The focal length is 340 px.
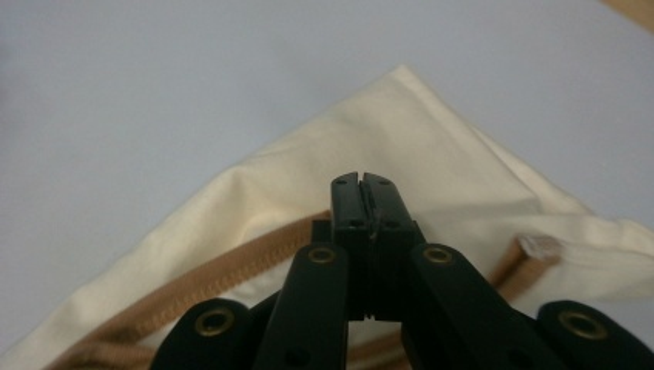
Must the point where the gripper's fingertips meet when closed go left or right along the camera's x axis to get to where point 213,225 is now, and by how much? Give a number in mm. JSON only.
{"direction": "left", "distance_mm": 53}

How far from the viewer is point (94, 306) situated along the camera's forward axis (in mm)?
124

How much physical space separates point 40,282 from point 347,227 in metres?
0.136

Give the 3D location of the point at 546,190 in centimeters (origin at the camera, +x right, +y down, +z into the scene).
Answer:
(10.1, 0.3, 15.2)

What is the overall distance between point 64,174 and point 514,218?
19.9cm

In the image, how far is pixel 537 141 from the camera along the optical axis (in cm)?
16.6

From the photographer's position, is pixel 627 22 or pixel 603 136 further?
pixel 627 22

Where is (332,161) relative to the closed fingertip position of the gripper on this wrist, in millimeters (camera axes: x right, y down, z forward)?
(-6, -17, 42)

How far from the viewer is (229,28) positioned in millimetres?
190

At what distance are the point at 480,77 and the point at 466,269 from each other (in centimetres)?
14.5

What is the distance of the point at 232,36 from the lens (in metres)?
0.188

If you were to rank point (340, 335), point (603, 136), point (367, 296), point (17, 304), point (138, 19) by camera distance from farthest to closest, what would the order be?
point (138, 19) > point (603, 136) > point (17, 304) > point (367, 296) > point (340, 335)

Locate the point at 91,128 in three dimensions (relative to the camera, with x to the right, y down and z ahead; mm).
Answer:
(-115, -27, 163)

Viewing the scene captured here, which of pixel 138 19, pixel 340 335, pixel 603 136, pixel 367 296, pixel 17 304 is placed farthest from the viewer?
pixel 138 19

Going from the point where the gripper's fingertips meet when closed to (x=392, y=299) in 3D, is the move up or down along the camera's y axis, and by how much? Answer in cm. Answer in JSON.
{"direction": "down", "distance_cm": 2.1}

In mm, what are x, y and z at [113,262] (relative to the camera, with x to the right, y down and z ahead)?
(-89, 33, 139)

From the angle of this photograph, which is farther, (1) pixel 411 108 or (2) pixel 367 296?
(1) pixel 411 108

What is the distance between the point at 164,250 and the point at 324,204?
0.064 meters

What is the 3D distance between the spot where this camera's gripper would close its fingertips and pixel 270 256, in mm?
37

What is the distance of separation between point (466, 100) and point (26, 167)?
0.708 feet

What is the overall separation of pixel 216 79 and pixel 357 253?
0.136 meters

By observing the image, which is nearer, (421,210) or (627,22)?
(421,210)

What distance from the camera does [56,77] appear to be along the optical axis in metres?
0.174

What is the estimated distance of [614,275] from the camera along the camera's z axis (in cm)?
12.5

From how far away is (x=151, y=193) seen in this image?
15.1 cm

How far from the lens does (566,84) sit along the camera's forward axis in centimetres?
18.0

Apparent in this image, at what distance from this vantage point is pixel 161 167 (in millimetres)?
156
